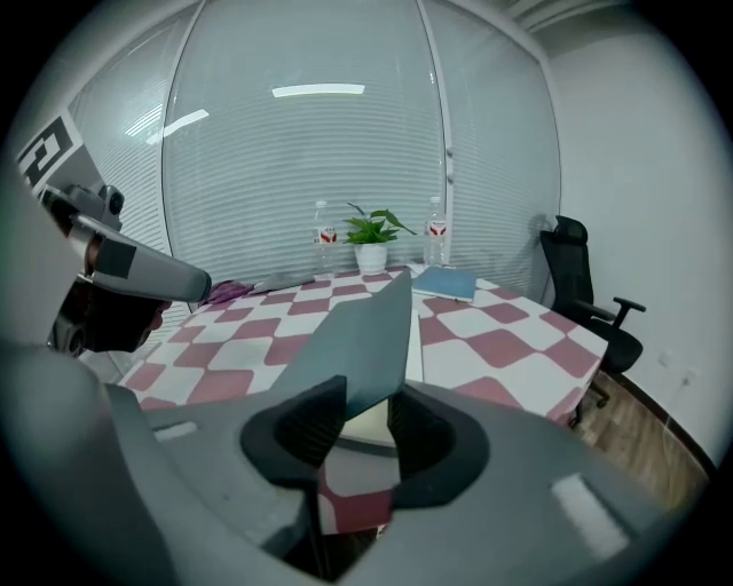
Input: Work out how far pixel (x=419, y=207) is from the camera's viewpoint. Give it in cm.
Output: 60.4 cm
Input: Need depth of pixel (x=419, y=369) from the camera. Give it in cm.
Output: 16.9 cm
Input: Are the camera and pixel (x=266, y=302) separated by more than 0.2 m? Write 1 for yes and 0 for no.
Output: 1
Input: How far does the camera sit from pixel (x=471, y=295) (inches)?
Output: 12.9 in
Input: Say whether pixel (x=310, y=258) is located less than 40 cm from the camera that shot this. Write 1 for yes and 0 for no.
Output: 0
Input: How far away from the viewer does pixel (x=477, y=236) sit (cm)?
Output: 69.6 cm
